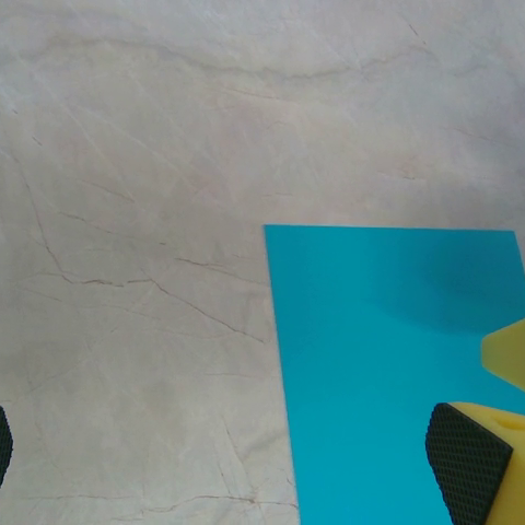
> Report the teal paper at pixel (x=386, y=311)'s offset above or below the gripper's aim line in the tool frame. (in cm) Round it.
down by 5cm
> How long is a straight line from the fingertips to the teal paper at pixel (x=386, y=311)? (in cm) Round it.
17cm
